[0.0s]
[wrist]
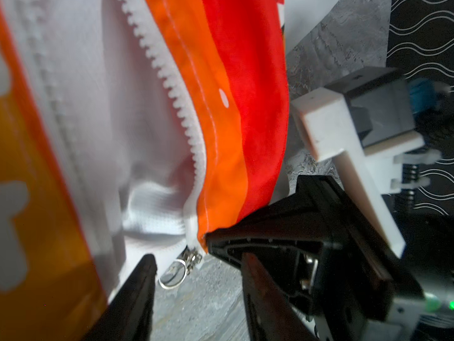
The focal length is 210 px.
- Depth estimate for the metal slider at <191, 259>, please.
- 16cm
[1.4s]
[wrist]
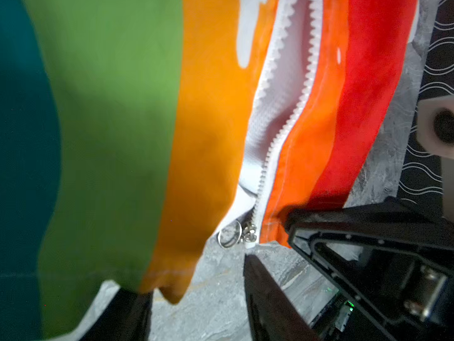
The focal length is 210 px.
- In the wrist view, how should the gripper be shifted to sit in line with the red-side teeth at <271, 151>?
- right 4cm, up 3cm
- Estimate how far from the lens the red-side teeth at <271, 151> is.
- 12cm
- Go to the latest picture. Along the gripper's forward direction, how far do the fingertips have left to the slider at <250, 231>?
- 5cm
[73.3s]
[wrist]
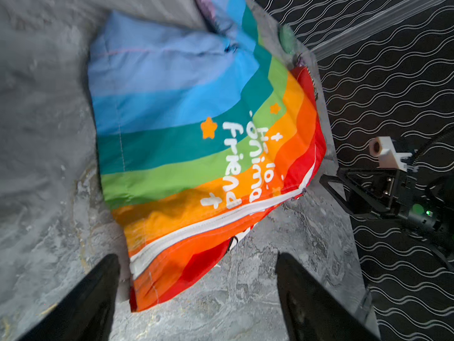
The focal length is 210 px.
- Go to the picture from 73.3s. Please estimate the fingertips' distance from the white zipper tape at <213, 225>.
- 14cm
